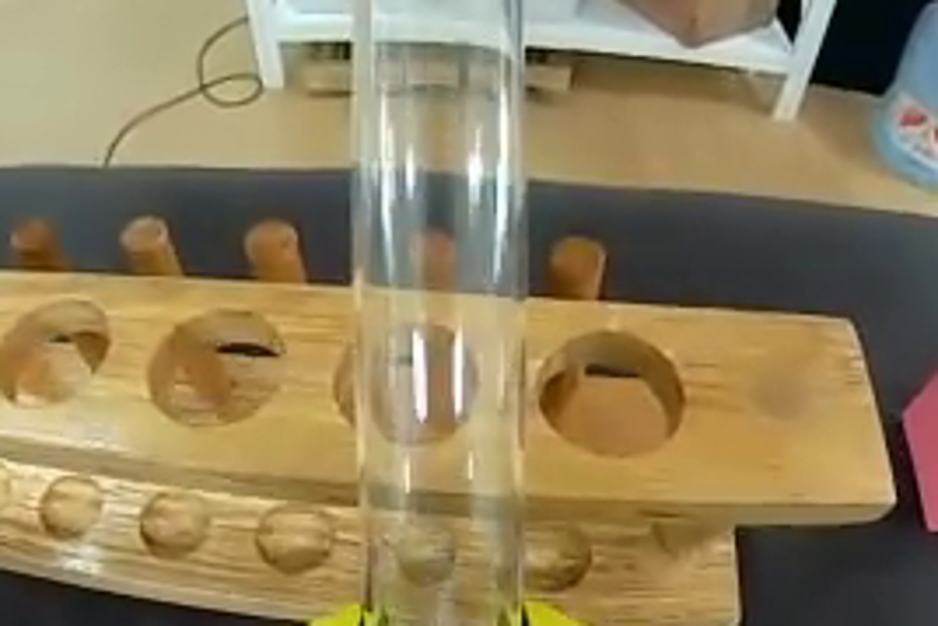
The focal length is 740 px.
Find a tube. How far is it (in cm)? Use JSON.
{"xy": [435, 400], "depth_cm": 9.0}
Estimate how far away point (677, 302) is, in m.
0.225
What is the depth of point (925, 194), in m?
1.389
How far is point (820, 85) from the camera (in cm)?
158.1
